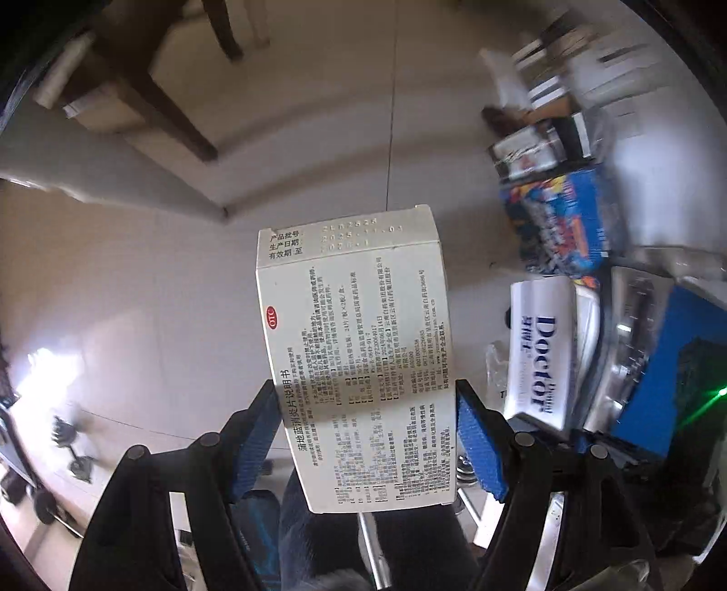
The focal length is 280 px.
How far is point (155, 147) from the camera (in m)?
0.50
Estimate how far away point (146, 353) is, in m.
0.60
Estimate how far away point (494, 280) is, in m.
0.74
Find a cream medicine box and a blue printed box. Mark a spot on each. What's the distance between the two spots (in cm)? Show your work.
Cream medicine box: pixel (358, 345), depth: about 9.9 cm
Blue printed box: pixel (559, 223), depth: about 53.1 cm
Gap in the image plane: about 51.8 cm
Depth gap = 53.1 - 9.9 = 43.2 cm
Straight-line distance = sqrt(gap in the image plane^2 + depth gap^2) = sqrt(51.8^2 + 43.2^2) = 67.4 cm
